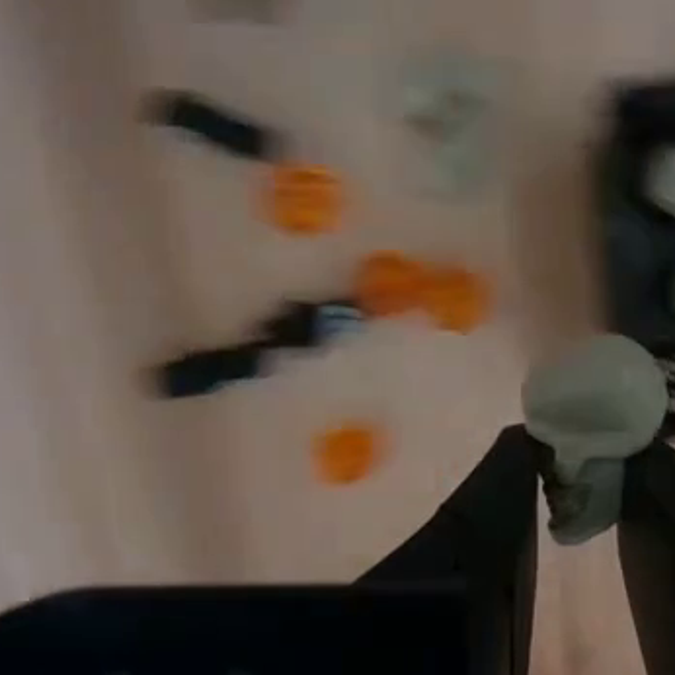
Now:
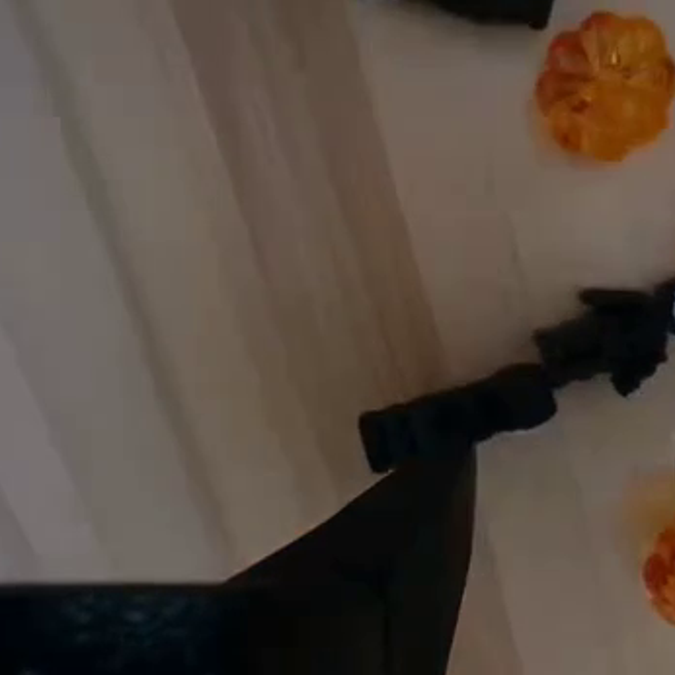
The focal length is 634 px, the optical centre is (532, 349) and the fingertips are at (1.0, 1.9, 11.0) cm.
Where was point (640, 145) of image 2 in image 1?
[327, 226]
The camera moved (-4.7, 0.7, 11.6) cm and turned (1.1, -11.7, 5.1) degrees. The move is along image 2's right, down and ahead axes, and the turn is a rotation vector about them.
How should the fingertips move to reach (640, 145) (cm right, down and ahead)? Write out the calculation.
In image 1: (327, 226)
Lens distortion: small
Corrected for the turn = (327, 226) rotated by (-1.1, 11.7, -5.1) degrees = (454, 256)
Shift in x = 454 − 640 = -186 px
Pixels from centre = 454 − 532 = -78 px
Depth = (focal length × move right − pixels from centre × move ahead) ÷ shift = (634 × (-4.7) − (-78) × 11.6) ÷ (-186) = (-2979.8 − (-904.8)) ÷ (-186) = -2075 ÷ (-186) = 11.2 cm
Right of the camera = (x − centre x) × depth ÷ focal length = (640 − 532) × 11.2 ÷ 634 = 1.9 cm
Down from the camera = (y − centre y) × depth ÷ focal length = (145 − 349) × 11.2 ÷ 634 = -3.6 cm
Offset = (right, down, depth) − fingertips = (1.9, -3.6, 11.2) − (1.0, 1.9, 11.0) = (0.9, -5.5, 0.2) cm
Would closing now pinch that exact spot? no
